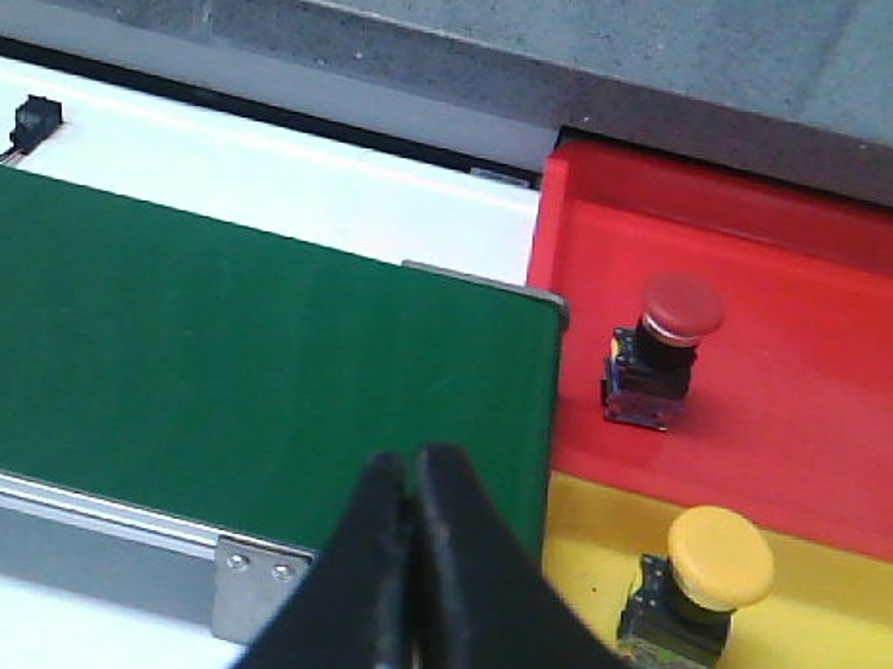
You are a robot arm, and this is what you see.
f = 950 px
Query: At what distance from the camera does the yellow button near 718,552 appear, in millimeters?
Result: Somewhere near 337 mm.
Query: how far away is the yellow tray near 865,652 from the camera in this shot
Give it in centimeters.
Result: Its depth is about 39.9 cm.
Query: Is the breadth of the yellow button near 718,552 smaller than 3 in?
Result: Yes
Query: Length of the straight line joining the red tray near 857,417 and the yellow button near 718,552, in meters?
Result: Straight line: 0.205 m.
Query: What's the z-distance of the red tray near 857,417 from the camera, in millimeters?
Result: I'd say 499 mm.
